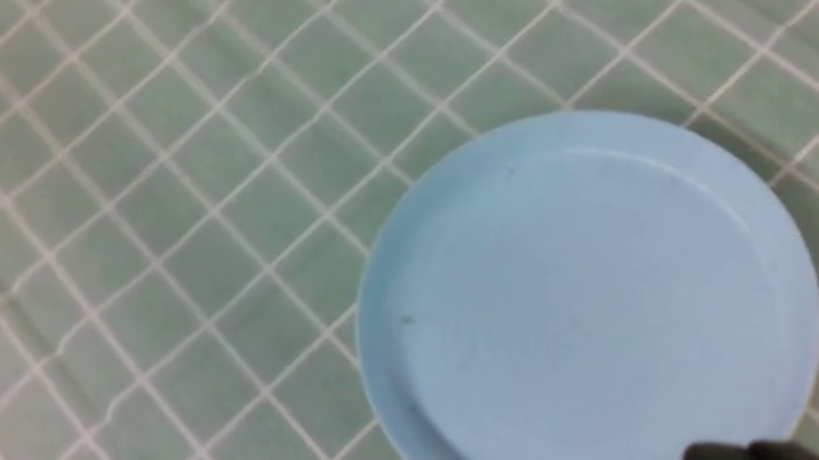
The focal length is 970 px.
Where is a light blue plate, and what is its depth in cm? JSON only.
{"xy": [588, 301], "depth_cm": 44.1}
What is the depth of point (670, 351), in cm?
42.2
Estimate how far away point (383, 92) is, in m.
0.514
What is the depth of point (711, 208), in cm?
43.9
